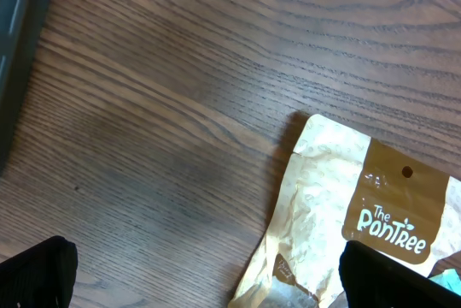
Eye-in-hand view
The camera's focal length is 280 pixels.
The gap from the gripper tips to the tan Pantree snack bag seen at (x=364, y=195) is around 5.0 inches.
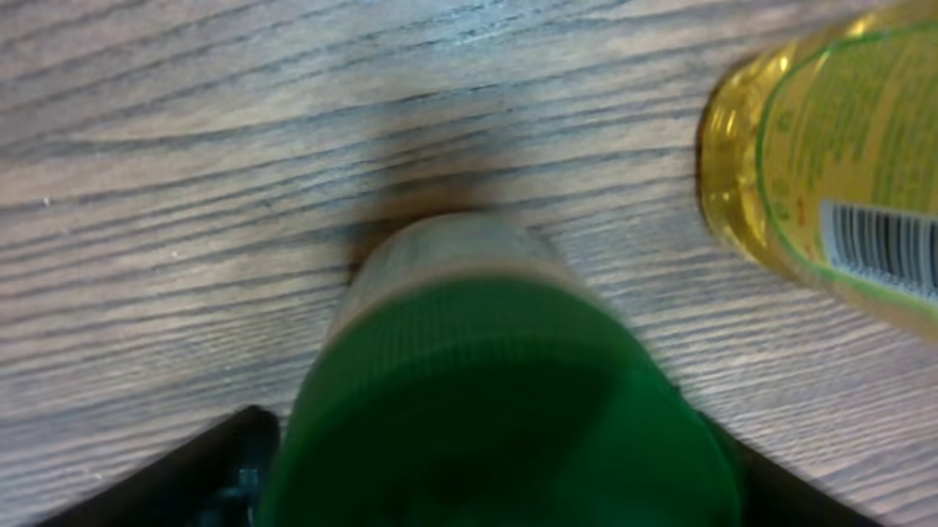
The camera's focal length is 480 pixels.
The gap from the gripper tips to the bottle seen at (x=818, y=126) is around 3.7 inches.
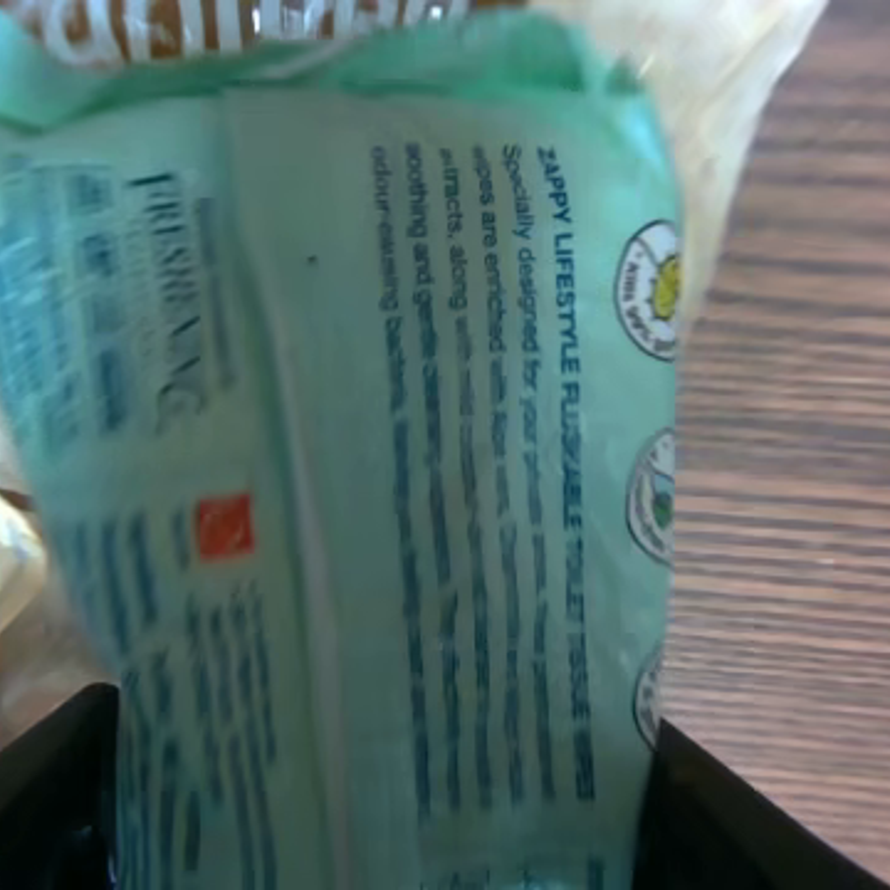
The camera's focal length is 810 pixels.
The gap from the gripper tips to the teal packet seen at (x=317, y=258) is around 2.2 inches.
